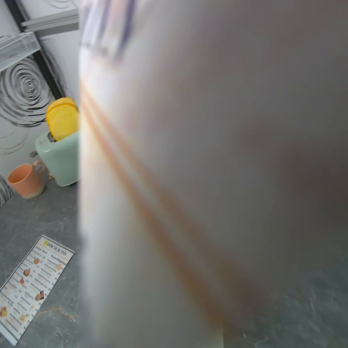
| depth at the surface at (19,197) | 64.0 cm |
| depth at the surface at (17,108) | 67.5 cm |
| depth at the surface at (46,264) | 47.6 cm |
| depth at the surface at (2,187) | 66.9 cm |
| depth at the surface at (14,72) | 64.0 cm |
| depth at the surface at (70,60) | 71.6 cm |
